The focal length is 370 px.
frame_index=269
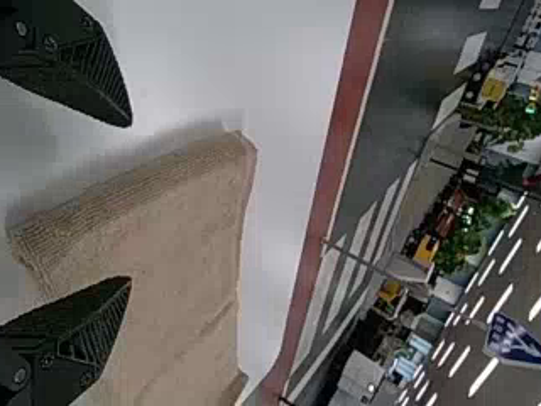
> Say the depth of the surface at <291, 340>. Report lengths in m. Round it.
It's about 4.3 m away.
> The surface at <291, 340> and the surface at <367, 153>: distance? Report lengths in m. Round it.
Approximately 2.3 m.
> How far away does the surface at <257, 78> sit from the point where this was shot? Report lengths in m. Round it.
The depth is 0.3 m.
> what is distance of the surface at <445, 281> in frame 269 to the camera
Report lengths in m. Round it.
12.8 m, roughly.
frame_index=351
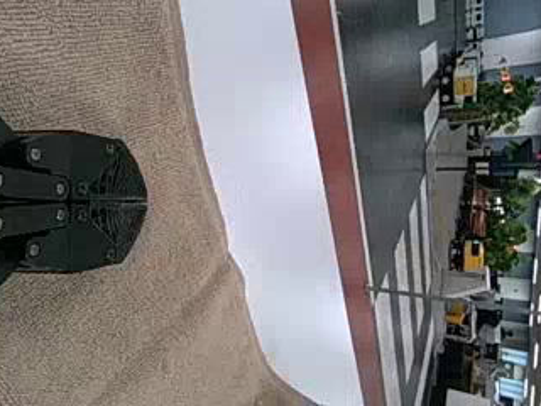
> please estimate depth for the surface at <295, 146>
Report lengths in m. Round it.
Looks like 0.4 m.
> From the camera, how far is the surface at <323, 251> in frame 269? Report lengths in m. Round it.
The camera is 3.8 m from the surface at <323, 251> in frame 269.
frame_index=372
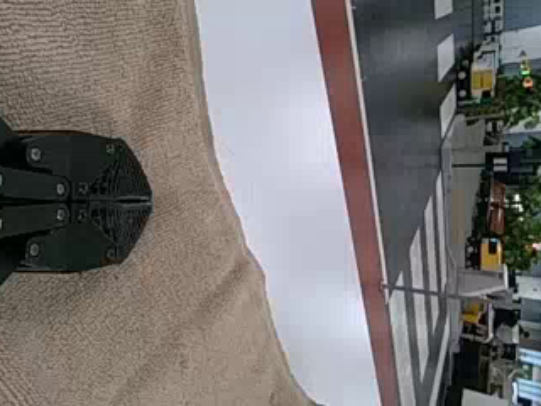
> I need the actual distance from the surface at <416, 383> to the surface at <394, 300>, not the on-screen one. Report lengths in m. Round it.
Around 1.7 m, point to point.
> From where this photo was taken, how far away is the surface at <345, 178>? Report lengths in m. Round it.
That's 2.5 m.
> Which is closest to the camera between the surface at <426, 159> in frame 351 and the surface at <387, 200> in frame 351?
It's the surface at <387, 200> in frame 351.
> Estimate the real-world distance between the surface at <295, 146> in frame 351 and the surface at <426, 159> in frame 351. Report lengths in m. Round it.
I'd say 6.5 m.
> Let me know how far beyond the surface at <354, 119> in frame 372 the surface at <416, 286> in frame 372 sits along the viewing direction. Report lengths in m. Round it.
The gap is 1.8 m.
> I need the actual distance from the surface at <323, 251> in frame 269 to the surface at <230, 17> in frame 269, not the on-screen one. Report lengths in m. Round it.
Roughly 3.6 m in a straight line.
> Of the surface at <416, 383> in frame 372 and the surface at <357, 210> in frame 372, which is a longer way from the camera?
The surface at <416, 383> in frame 372.
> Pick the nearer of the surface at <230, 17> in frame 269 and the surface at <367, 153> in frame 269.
Should be the surface at <230, 17> in frame 269.
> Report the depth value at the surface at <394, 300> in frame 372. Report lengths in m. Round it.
Around 3.6 m.
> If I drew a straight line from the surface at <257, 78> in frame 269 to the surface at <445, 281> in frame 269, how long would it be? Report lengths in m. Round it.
I get 14.2 m.
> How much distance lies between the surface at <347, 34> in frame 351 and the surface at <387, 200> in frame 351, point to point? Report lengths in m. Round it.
Just about 1.9 m.
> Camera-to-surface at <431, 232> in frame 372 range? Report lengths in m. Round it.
Somewhere near 5.0 m.
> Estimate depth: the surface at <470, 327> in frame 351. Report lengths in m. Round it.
Looks like 7.8 m.
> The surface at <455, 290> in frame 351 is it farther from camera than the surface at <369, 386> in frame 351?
yes
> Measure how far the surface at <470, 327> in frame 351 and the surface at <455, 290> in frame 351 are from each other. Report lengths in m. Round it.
About 1.7 m, straight-line.
